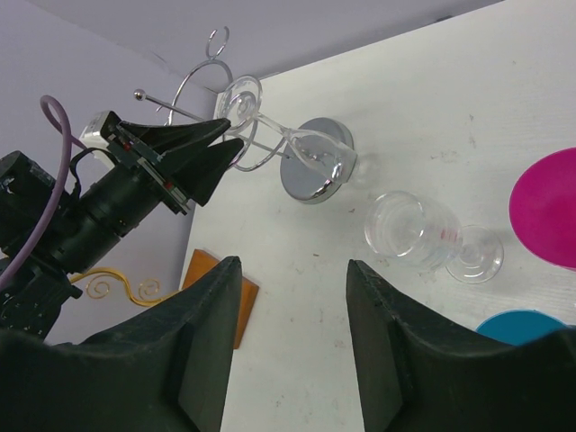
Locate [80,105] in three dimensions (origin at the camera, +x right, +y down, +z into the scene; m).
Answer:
(-0.398, -0.212, 0.759)

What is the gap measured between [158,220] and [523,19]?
0.75 metres

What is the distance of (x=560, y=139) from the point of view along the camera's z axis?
0.41 meters

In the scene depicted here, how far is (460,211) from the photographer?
470 millimetres

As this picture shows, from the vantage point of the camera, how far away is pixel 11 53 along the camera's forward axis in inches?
26.83

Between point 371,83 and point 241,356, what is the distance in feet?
1.68

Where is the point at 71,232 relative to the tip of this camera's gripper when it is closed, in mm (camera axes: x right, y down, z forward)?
(-196, -3, 206)

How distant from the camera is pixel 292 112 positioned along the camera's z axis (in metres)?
0.74

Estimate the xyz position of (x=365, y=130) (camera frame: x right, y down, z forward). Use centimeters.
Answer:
(12.1, -13.2, 60.2)

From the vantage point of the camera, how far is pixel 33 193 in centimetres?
33.6

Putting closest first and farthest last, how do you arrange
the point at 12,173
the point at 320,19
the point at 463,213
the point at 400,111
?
the point at 12,173
the point at 463,213
the point at 400,111
the point at 320,19

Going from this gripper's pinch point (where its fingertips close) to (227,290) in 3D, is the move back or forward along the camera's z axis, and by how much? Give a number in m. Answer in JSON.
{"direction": "back", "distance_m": 0.031}

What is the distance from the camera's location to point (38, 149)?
0.71 m

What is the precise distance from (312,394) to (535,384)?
1.913 feet

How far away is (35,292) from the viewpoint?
348 millimetres

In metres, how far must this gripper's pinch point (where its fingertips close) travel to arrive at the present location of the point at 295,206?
0.53

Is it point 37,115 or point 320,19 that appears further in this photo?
point 37,115

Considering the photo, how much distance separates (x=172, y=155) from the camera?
1.221 ft

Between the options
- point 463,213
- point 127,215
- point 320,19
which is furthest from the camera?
point 320,19

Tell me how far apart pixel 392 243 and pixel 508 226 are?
7.49 inches

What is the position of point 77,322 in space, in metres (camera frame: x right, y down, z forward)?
(-0.408, 0.207, 0.768)

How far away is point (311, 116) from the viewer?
0.70m

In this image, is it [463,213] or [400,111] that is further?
[400,111]

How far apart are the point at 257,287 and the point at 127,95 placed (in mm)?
484

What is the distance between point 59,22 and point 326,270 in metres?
0.67

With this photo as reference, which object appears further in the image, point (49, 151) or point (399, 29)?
point (49, 151)

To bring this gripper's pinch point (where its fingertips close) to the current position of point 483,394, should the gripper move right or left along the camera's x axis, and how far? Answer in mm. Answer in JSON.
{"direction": "right", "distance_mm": 22}
